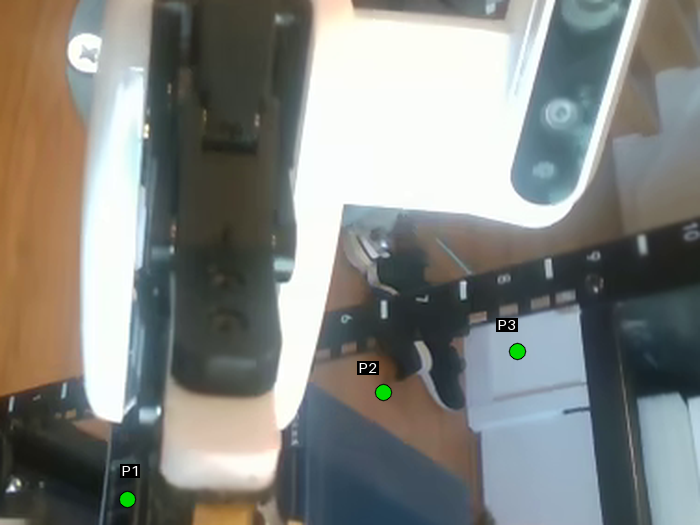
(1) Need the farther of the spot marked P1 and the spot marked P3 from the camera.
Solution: The spot marked P3 is further away.
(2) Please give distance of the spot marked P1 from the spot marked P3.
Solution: Around 361.6 cm, point to point.
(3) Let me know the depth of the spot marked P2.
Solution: It's about 335.6 cm away.
